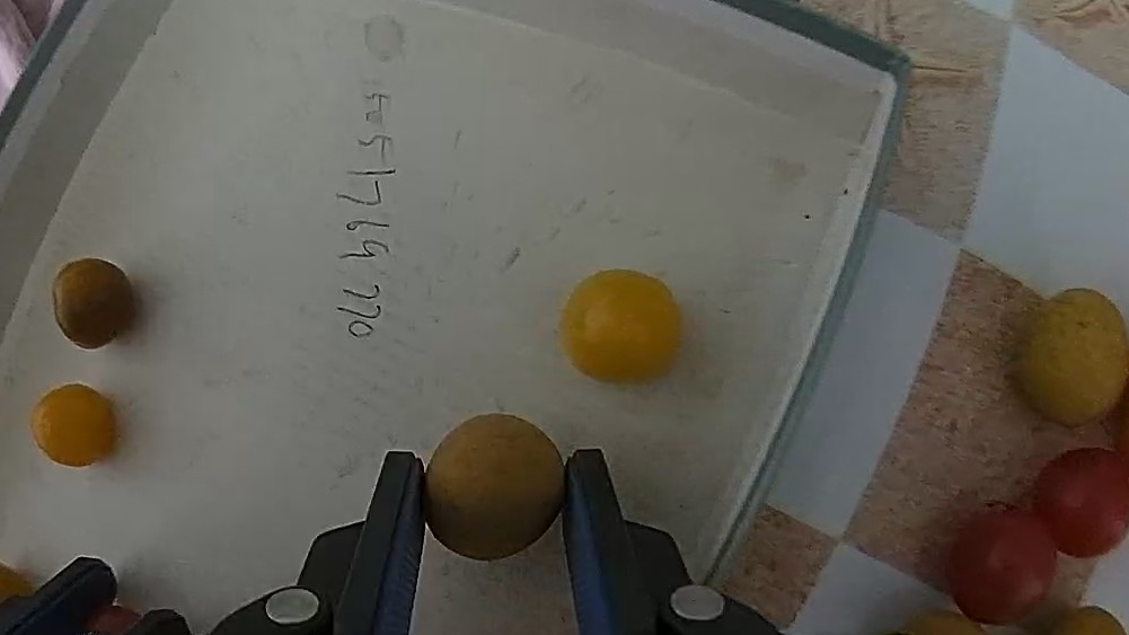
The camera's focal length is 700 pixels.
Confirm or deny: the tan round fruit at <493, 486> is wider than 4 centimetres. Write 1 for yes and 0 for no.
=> 0
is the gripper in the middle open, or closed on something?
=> It's closed on a round brownish item.
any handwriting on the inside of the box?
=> Yes, there is.
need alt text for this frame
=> A wrist-camera view of small round fruit in and around a shallow pale box on a checked surface.
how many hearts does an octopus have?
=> Three hearts
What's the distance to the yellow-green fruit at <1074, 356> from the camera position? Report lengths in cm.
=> Roughly 9.4 centimetres.
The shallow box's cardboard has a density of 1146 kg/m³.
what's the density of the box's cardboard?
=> The box's cardboard has a density of 1146 kg/m³.
